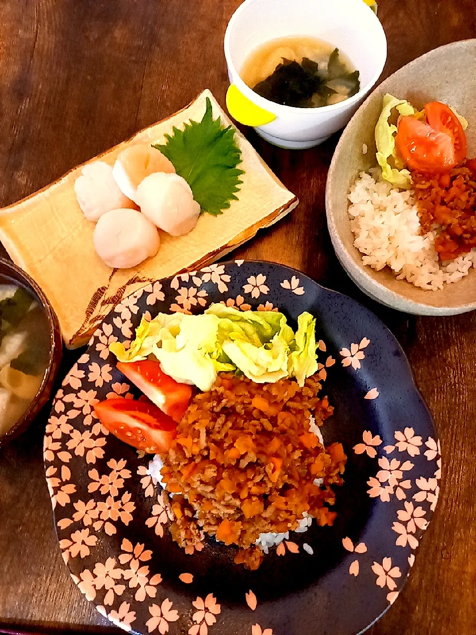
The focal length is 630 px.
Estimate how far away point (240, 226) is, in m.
0.437
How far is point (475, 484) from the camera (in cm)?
39.1
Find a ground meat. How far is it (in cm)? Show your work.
Location: (251, 464)
Edge pixels: (176, 540), (319, 384)
Span in pixels = √((319 - 176)² + (540 - 384)²) = 212 px
Actual span ≈ 12.2 cm
Distance = focal length · actual span / span in pixels = 630 · 12.2 / 212 = 36.3 cm
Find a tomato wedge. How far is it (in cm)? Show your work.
Location: (138, 423)
Edge pixels: (94, 405), (173, 439)
Span in pixels = √((173 - 94)² + (439 - 405)²) = 86 px
Actual span ≈ 5.0 cm
Distance = focal length · actual span / span in pixels = 630 · 5.0 / 86 = 36.6 cm
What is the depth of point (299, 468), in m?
0.367
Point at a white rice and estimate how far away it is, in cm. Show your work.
Location: (263, 537)
Edge pixels: (147, 471), (312, 517)
Span in pixels = √((312 - 147)² + (517 - 471)²) = 171 px
Actual span ≈ 10.3 cm
Distance = focal length · actual span / span in pixels = 630 · 10.3 / 171 = 37.9 cm
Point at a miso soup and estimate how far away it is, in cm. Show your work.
Location: (301, 73)
Edge pixels: (242, 67), (358, 79)
Span in pixels = √((358 - 242)² + (79 - 67)²) = 117 px
Actual span ≈ 7.9 cm
Distance = focal length · actual span / span in pixels = 630 · 7.9 / 117 = 42.5 cm
